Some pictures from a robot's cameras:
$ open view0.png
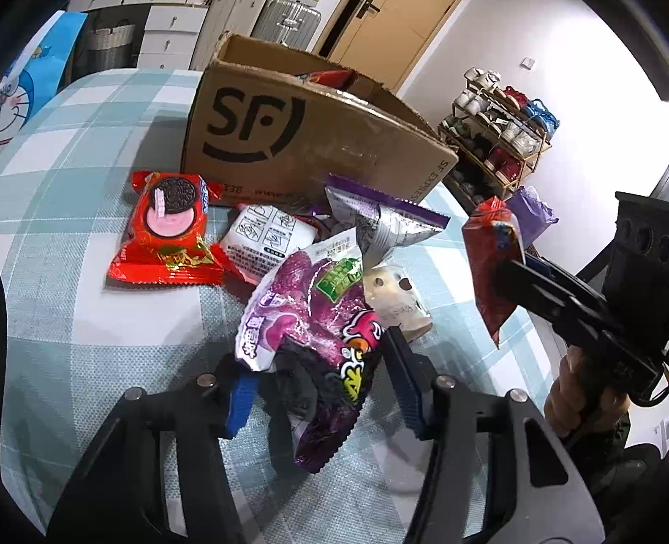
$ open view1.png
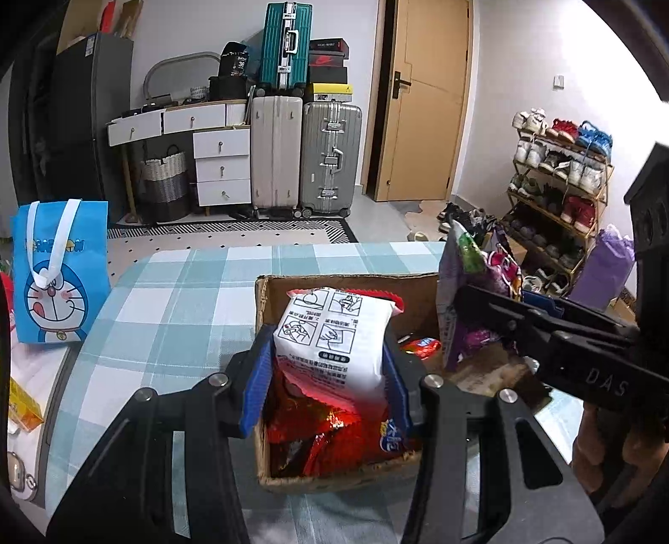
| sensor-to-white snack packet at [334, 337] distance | 4.3 inches |
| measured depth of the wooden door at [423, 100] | 69.6 inches |
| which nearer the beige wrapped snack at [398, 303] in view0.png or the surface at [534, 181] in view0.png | The beige wrapped snack at [398, 303] in view0.png |
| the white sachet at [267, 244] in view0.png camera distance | 5.6 inches |
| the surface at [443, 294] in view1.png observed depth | 5.7 inches |
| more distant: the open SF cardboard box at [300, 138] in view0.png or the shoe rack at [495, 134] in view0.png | The shoe rack |
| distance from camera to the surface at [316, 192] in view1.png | 63.6 inches |
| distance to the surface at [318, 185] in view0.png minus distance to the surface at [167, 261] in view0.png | 2.5 inches |
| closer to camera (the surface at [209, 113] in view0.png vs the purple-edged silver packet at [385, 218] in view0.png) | The surface at [209, 113] in view0.png |
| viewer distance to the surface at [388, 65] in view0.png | 73.2 inches |
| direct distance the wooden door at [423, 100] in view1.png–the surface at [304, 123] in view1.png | 45.9 inches |
